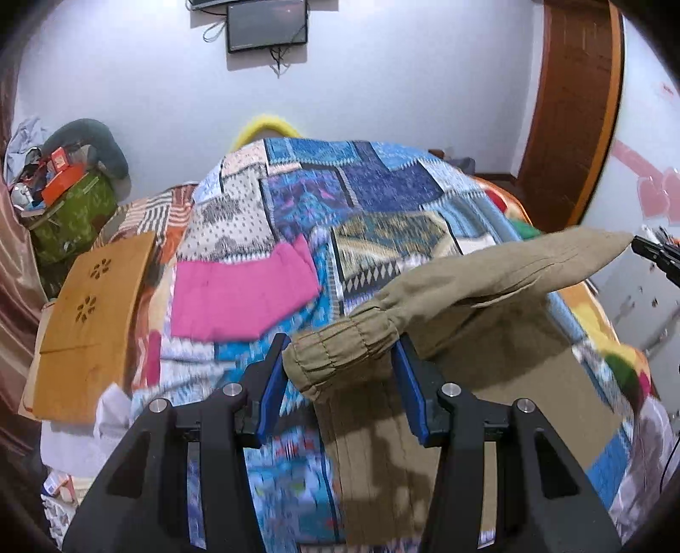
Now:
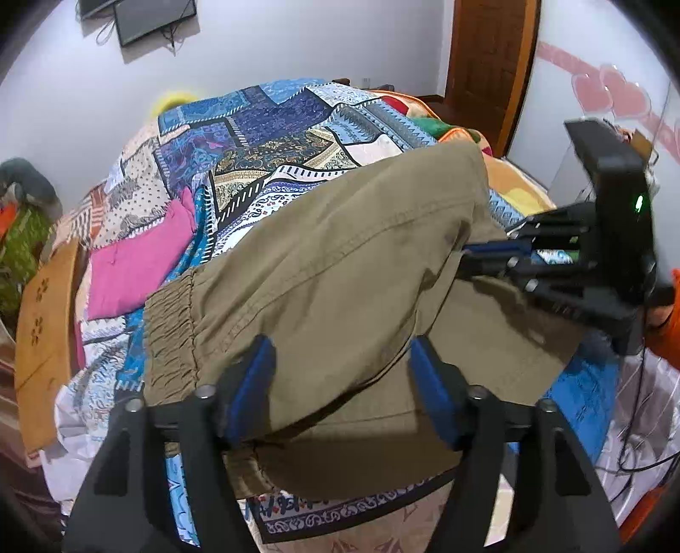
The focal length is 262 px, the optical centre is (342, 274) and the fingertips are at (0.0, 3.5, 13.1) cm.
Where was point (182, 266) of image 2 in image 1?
[301, 322]
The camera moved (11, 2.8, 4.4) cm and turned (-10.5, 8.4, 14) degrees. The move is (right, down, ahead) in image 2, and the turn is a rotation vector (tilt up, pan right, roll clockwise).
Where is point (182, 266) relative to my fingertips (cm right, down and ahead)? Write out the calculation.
Match in image 1: (301, 322)
Lens distortion: too large to triangulate
Depth by eye ≈ 28.8 cm
Right of the camera ≈ -20.2 cm
Down from the camera ≈ -0.9 cm
From the fingertips = (right, down, depth) - fingertips = (-20.2, -0.9, 28.8) - (0.0, 3.5, 13.1) = (-20.2, -4.4, 15.7) cm
Between the fingers? no
